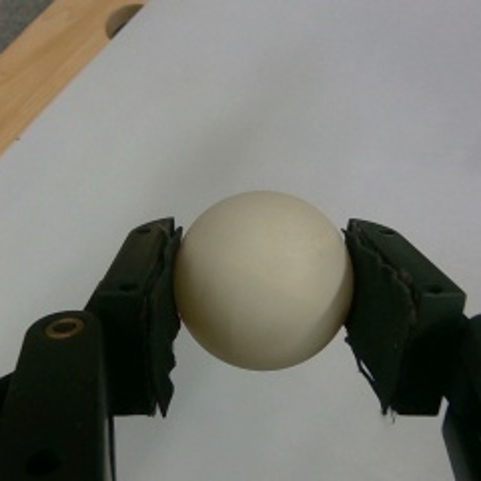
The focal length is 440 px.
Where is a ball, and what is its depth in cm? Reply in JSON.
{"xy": [263, 271], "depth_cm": 8.7}
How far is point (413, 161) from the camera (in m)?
0.31
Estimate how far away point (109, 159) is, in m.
0.33
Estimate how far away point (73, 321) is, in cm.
7.4
